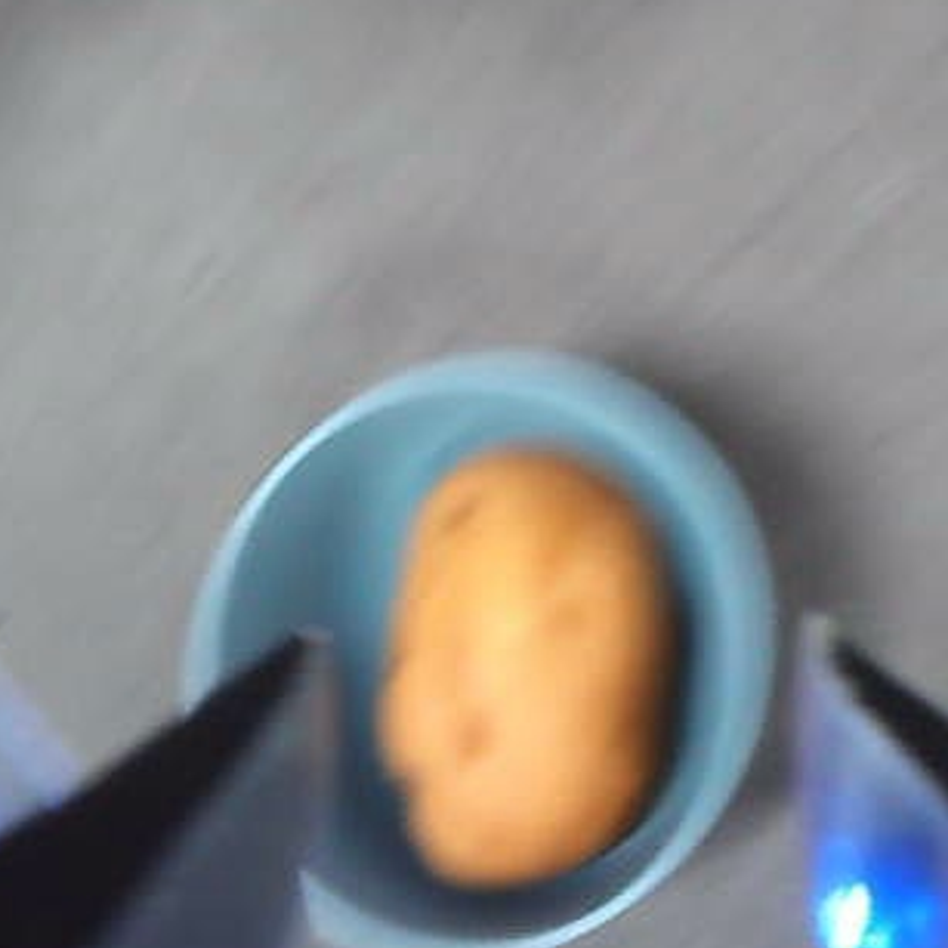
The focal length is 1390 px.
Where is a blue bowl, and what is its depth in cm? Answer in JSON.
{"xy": [313, 554], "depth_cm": 32.1}
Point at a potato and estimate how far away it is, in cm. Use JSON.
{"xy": [532, 619], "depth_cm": 28.9}
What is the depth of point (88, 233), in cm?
38.3
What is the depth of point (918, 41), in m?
0.359
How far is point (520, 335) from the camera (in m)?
0.360
